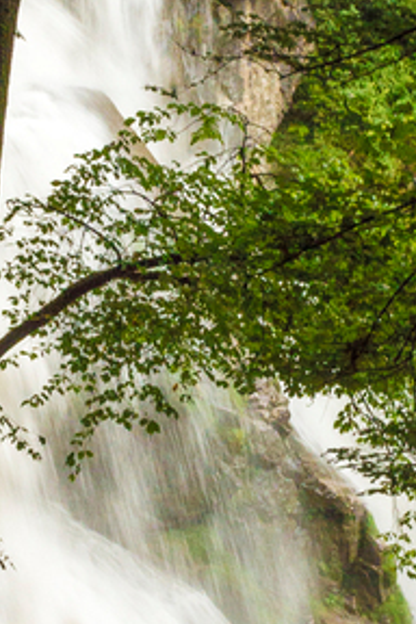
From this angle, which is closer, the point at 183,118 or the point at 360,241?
the point at 360,241

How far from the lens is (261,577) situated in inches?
437

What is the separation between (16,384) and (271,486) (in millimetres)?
3875

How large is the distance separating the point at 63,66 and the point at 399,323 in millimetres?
10355

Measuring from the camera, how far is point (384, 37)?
3186mm

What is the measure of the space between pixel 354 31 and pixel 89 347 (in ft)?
9.99

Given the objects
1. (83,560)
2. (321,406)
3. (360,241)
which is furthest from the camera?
(321,406)

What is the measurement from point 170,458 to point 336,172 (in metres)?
6.09

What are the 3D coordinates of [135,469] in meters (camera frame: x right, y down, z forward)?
(-0.88, 1.95, 10.82)

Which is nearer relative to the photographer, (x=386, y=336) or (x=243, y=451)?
(x=386, y=336)

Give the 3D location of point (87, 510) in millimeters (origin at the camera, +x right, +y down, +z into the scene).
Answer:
(-1367, 2294, 10152)

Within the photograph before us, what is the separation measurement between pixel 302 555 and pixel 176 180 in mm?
7169

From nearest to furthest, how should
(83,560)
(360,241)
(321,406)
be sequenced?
(360,241), (83,560), (321,406)

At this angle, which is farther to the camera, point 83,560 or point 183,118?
point 183,118

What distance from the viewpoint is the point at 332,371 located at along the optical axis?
160 inches

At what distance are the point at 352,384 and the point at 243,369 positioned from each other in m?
1.53

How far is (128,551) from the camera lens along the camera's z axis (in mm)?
10210

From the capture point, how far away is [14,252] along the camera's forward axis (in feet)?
34.3

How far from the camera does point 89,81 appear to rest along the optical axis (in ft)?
44.5

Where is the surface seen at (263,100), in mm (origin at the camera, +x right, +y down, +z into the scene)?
(1071, -3942, 16614)

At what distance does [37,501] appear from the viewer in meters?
9.59

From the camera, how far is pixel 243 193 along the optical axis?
19.0 ft

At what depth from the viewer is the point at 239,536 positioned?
11.2 metres
